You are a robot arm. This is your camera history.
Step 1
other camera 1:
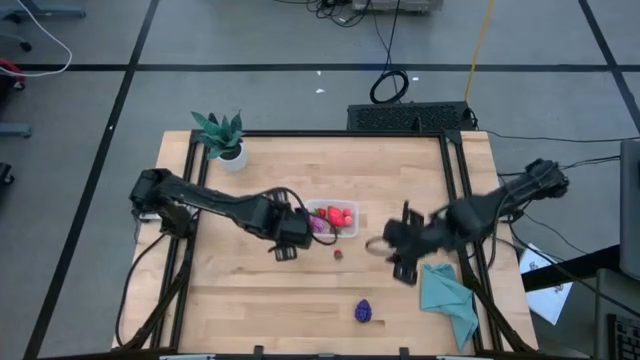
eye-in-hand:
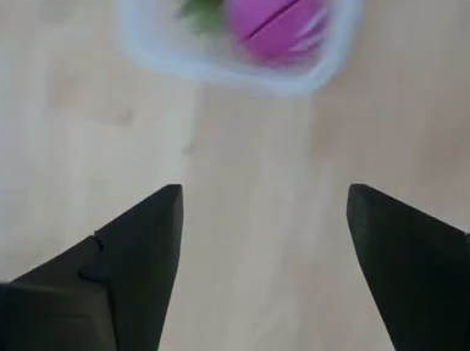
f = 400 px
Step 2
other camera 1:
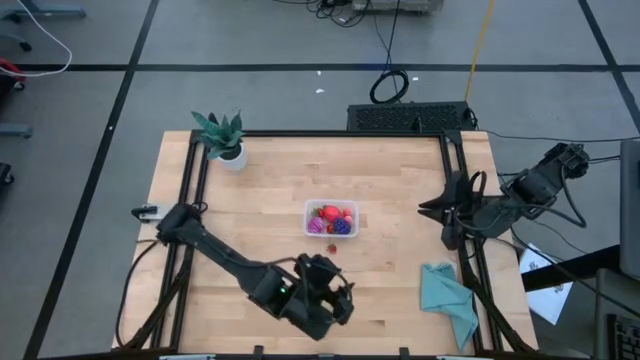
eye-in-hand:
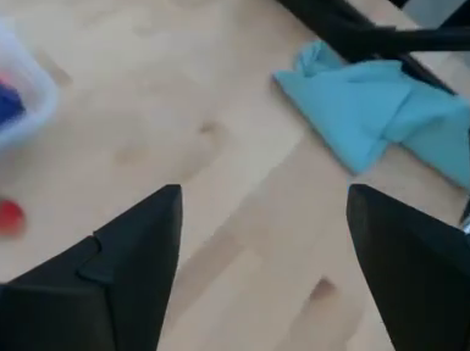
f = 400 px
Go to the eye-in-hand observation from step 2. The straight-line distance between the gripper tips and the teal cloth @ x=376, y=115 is 13.0 inches.
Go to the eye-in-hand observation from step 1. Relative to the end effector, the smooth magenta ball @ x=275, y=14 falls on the right.
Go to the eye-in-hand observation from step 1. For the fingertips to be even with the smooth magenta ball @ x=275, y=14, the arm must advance 4.2 inches.
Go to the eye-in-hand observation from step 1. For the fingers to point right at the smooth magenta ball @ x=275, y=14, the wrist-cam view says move up.
